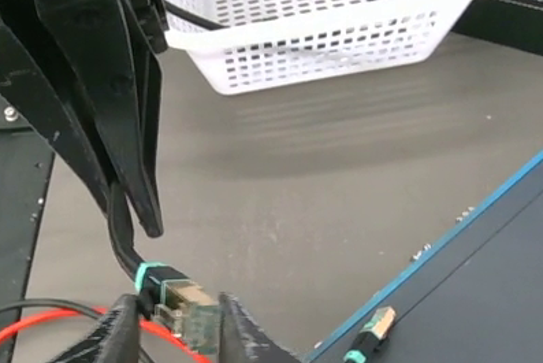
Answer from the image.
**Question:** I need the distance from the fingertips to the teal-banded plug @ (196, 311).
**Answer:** approximately 0.6 inches

